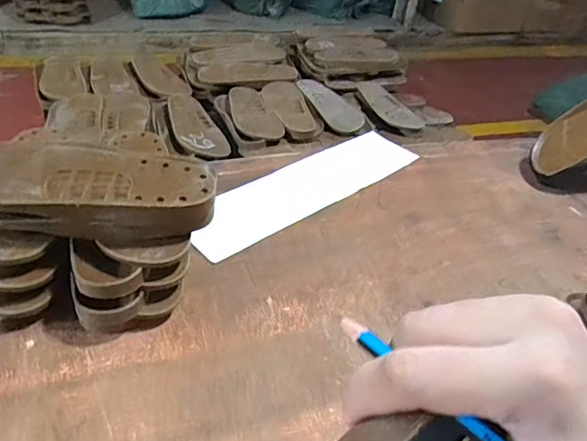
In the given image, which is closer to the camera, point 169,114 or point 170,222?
point 170,222

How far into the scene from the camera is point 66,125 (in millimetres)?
953

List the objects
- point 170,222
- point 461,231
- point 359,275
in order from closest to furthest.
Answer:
point 170,222
point 359,275
point 461,231

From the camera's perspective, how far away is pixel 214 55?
4.239 feet

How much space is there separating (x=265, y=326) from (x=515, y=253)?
35.0 centimetres

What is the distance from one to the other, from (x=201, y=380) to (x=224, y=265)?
146 mm

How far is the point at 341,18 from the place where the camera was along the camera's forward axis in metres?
2.736

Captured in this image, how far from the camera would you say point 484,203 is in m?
0.696

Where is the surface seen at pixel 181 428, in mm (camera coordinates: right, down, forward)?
(-93, 173, 407)

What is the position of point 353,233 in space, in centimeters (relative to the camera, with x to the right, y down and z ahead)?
(7.6, 1.6, 61.9)

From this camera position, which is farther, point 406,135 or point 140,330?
point 406,135

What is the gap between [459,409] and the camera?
0.153m

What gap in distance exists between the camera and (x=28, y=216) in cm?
42.1

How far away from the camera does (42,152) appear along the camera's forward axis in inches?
18.41

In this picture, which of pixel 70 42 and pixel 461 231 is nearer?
pixel 461 231

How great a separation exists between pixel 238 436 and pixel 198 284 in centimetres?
17.4

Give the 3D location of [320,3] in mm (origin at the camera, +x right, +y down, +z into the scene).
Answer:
(147, -1190, 2688)

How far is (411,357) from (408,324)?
2.2 cm

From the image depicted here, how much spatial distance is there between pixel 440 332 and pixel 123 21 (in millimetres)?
2617

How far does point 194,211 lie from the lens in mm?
442

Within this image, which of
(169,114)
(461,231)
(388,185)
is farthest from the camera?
(169,114)

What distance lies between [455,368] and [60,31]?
8.484 ft

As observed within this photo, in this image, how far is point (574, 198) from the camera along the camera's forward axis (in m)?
0.750
